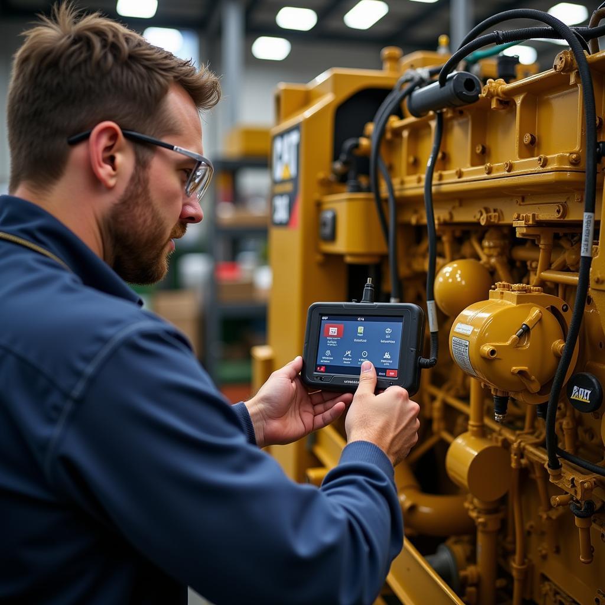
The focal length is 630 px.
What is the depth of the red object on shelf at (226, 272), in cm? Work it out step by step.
Edges: (214, 272), (241, 272)
True size ≈ 23.9 cm
Size in pixels = 241 − 214 = 27 px
Depth = focal length × true size / size in pixels = 630 × 23.9 / 27 = 557.7 cm
